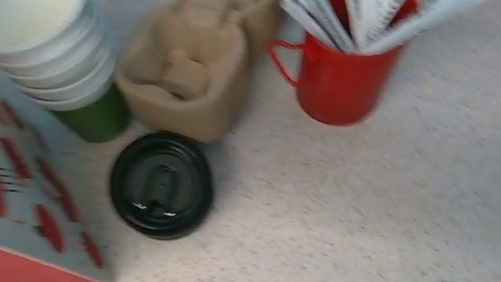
Assuming grippers parked at each side edge of the image and the closer one picks things up, will the left gripper pick up the glossy black lid?

Yes

If I'm looking into the lens and want the plain brown carrier moved next to the paper cup, do I move it to my right or left?

Right

In a mirrored copy of this image, which would be further left, the glossy black lid or the paper cup?

The glossy black lid

